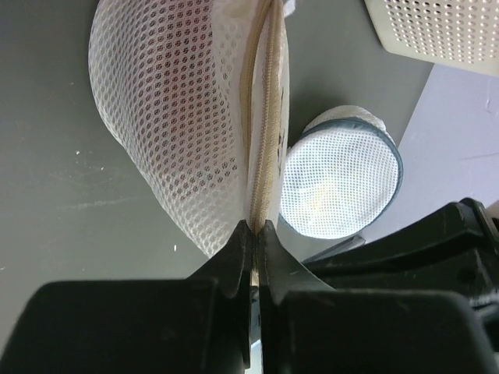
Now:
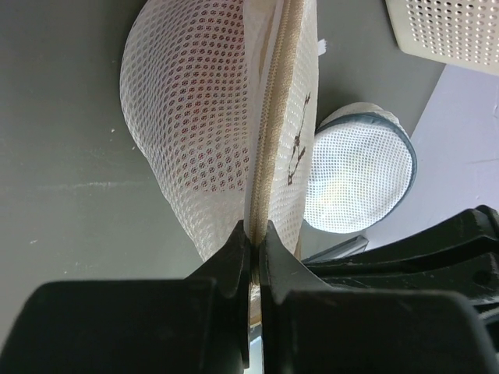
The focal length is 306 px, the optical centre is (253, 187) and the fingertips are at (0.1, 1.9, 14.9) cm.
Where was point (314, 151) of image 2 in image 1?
[296, 158]
